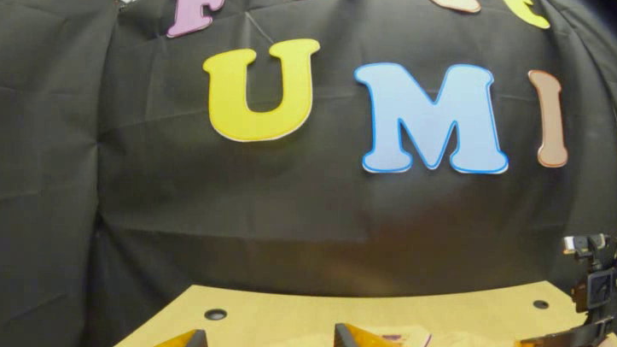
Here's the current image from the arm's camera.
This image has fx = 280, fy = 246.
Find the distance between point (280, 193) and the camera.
724 mm or so.

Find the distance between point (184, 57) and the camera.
832 mm or so.

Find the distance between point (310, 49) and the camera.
761 mm or so.

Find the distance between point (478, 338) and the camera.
406 mm or so.

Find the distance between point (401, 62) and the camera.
703 mm or so.

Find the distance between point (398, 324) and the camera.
521 mm or so.

